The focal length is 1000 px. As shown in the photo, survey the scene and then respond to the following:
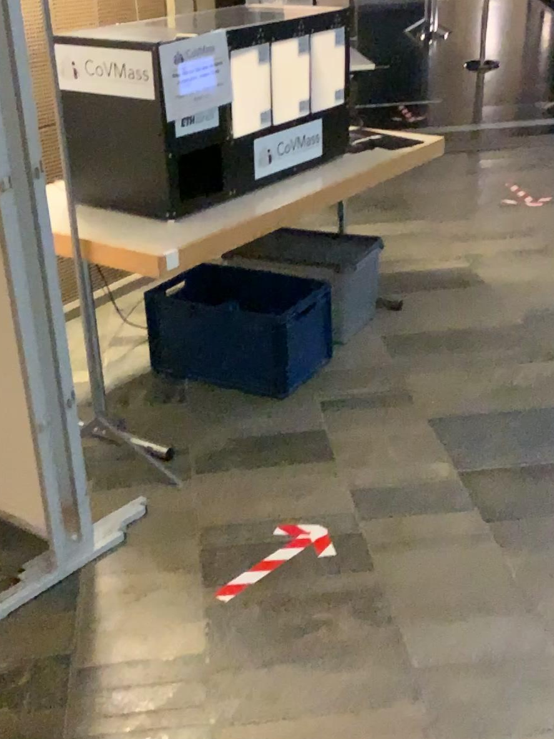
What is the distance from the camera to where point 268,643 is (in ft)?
7.72

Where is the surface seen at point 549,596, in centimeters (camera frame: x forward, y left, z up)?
(246, -67, -55)

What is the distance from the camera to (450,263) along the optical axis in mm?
4682

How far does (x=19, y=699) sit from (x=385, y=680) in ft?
2.64

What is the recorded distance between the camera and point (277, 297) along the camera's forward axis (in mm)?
3665

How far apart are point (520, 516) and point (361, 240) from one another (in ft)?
5.13

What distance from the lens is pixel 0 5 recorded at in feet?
7.12

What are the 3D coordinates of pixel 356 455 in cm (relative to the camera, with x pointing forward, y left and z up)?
(314, -25, -27)

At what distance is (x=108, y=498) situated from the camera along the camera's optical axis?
116 inches

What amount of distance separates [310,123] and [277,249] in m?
0.62

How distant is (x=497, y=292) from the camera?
14.3ft

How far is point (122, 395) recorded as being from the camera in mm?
3530

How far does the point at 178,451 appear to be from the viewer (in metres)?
3.20

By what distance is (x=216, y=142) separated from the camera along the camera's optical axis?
10.1 ft

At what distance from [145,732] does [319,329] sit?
1.80m

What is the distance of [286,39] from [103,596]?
1.89 m

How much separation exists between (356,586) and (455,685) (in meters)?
0.41

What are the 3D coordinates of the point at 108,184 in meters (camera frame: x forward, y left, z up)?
(3.06, 0.52, 0.57)
